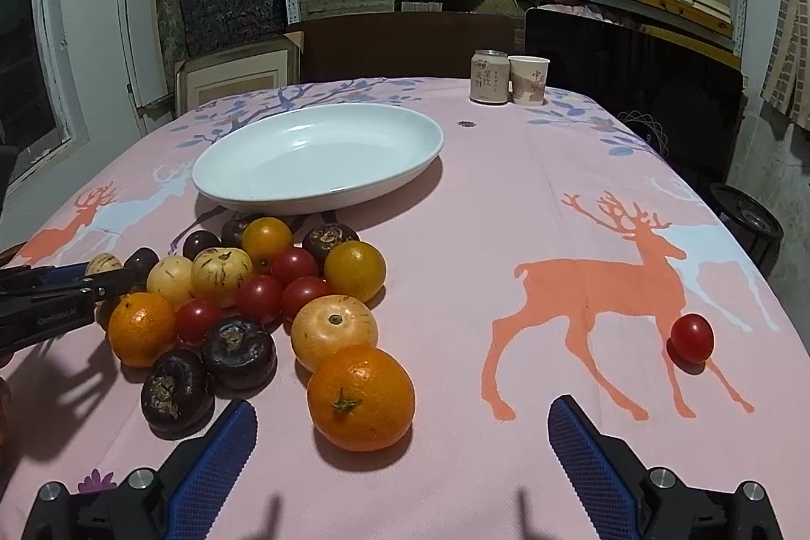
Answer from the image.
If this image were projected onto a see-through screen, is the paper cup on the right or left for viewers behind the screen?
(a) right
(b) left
(b) left
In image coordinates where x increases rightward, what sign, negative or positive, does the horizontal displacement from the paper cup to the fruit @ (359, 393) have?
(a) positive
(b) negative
(b) negative
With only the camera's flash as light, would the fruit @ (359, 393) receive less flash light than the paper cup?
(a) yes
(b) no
(b) no
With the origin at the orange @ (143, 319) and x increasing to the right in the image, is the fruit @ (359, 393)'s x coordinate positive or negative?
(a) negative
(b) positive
(b) positive
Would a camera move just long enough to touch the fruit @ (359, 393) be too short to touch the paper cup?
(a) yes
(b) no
(a) yes
